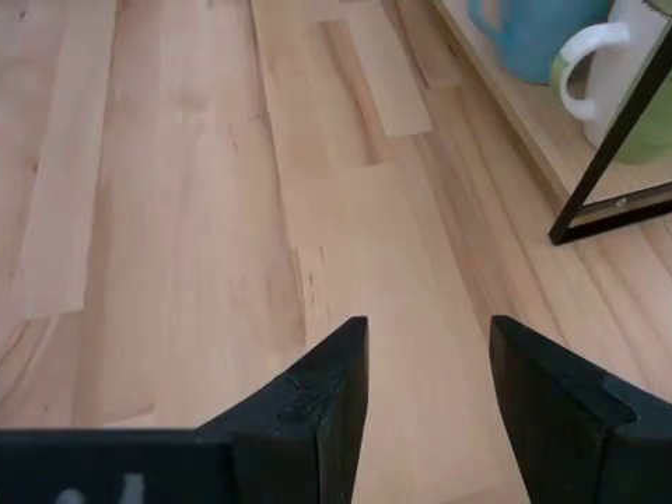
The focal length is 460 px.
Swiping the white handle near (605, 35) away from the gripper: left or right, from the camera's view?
right
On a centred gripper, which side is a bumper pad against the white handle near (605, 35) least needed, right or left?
left
